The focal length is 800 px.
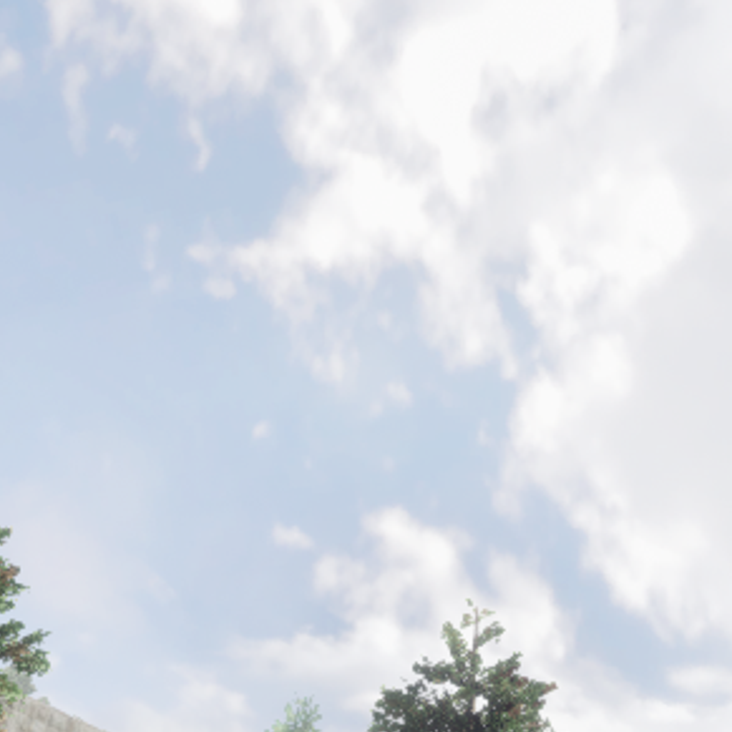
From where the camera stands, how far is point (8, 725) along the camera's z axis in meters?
17.9

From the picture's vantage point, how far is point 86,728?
19.9 meters

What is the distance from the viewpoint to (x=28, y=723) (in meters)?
18.4

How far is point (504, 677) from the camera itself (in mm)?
17160

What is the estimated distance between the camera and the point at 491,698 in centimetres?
1700
